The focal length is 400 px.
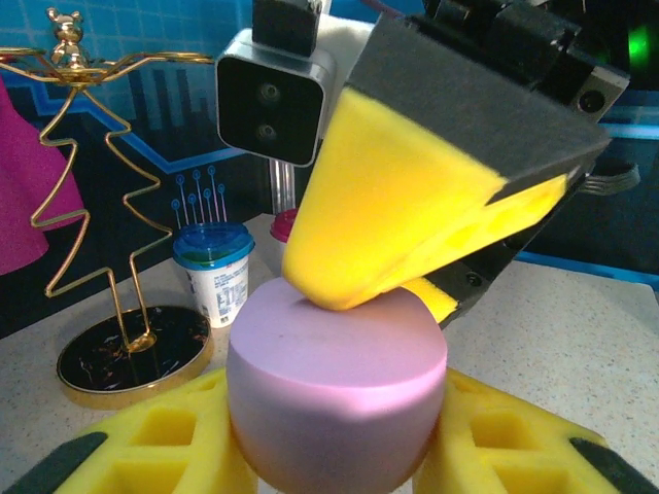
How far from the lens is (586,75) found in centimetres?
10.5

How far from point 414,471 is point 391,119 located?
6.0cm

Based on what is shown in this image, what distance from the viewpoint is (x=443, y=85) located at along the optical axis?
74 millimetres

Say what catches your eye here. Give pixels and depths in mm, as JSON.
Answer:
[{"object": "blue-lidded cup", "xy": [213, 273], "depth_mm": 449}, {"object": "case", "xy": [340, 391], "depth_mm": 57}]

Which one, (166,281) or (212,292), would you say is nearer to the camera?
(212,292)

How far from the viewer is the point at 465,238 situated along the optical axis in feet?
0.255

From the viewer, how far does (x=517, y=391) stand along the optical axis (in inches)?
15.35

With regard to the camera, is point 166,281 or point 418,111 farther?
point 166,281

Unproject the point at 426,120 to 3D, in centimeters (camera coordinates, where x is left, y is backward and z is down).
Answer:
(-1.6, -6.8, -2.1)

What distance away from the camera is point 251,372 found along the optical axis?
0.200ft

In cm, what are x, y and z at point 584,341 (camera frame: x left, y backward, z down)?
(-29.6, -46.1, 11.0)

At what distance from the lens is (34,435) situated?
34.7 cm

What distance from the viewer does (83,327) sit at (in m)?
0.496

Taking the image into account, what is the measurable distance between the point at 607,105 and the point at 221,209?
725mm

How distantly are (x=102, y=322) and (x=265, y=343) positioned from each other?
486 mm

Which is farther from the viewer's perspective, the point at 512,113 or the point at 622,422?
the point at 622,422

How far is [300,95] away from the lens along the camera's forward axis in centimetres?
14.9

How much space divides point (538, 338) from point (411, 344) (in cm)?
47.0
